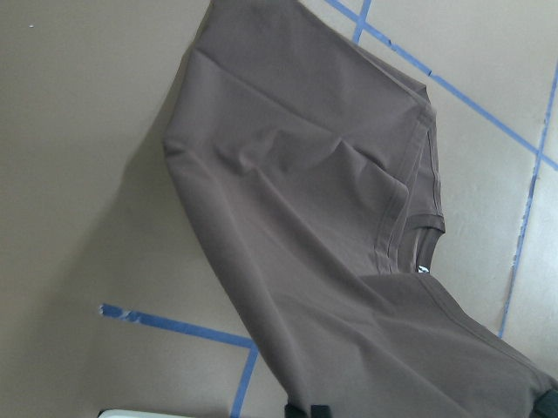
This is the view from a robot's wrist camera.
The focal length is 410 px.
the point at 472,212 distance from viewpoint	57.7 cm.
the point at 144,254 camera distance	37.1 cm.
true distance the point at 472,212 to the point at 91,279	49.5 cm.
range the point at 370,248 to the point at 144,254	26.0 cm.
estimated depth of the point at 285,156	43.2 cm.
the point at 392,184 z-depth	50.7 cm.
the point at 370,248 camera distance	48.8 cm.
